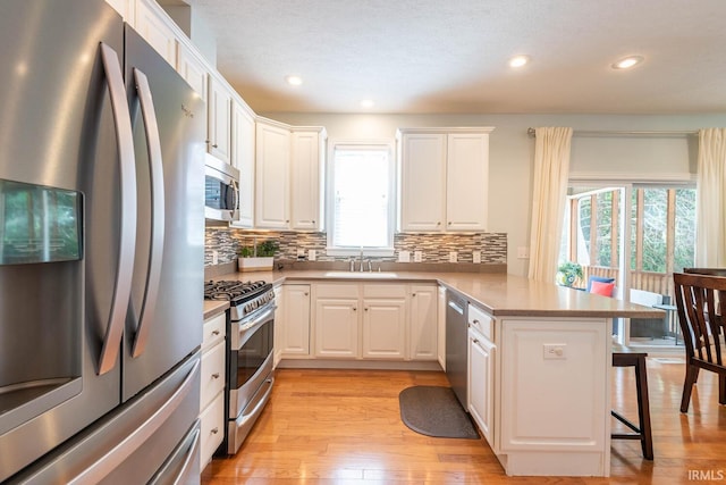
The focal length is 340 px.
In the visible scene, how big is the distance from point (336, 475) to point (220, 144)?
224 centimetres

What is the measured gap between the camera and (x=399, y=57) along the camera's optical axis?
2600mm

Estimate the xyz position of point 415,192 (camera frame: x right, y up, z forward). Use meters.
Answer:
(0.53, 0.50, 3.42)

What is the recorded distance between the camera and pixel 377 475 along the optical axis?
1.76 meters

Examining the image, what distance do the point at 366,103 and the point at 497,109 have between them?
1.39 metres

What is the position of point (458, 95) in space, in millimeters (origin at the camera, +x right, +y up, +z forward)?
(927, 1415, 3266)

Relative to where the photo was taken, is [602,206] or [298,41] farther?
[602,206]

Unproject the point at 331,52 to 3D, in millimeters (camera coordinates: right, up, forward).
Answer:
(-236, 1433, 2555)

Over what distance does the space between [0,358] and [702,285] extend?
10.7ft

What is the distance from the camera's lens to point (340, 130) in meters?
3.69

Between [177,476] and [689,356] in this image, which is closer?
[177,476]

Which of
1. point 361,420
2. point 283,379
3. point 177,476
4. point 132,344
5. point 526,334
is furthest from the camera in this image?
point 283,379

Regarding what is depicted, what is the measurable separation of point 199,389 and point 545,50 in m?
3.05

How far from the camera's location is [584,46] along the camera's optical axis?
2.45 meters

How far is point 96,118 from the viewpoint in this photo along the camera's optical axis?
681 millimetres

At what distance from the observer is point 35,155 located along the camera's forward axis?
565mm

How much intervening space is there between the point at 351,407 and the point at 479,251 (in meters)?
2.13

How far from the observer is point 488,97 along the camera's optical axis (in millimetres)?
3279

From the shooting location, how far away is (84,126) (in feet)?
2.15

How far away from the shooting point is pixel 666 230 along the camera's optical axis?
12.2 feet

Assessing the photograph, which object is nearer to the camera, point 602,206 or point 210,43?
point 210,43

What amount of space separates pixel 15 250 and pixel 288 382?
2631mm

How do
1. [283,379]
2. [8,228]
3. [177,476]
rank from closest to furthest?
[8,228] → [177,476] → [283,379]
